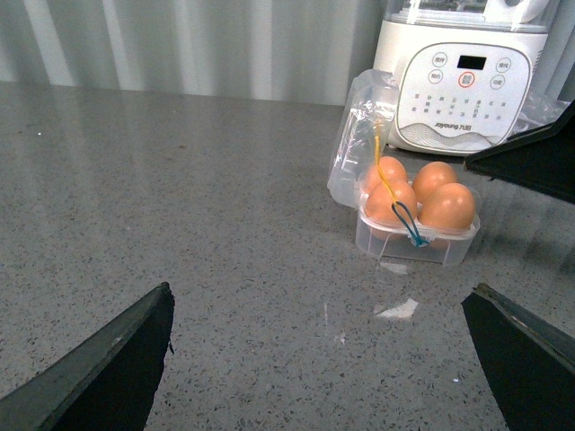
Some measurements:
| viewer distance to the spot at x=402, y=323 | 25.2 centimeters |
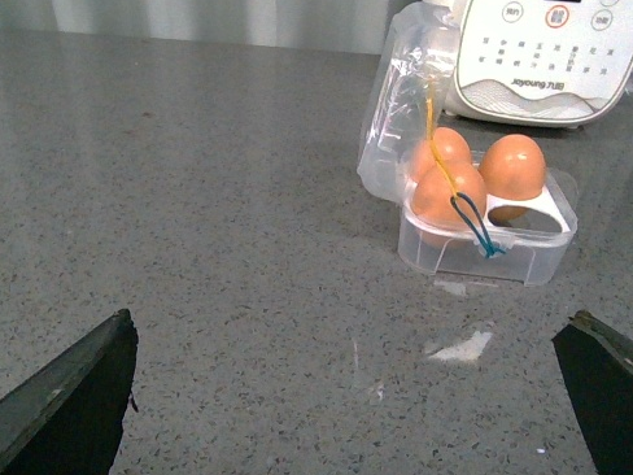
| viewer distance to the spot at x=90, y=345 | 8.5 centimeters |
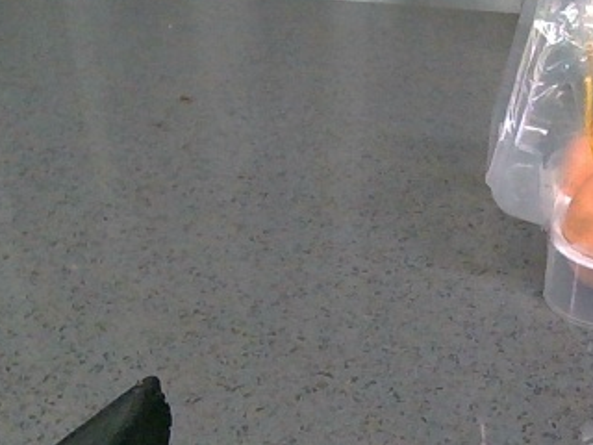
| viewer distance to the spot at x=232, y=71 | 58.9 centimeters |
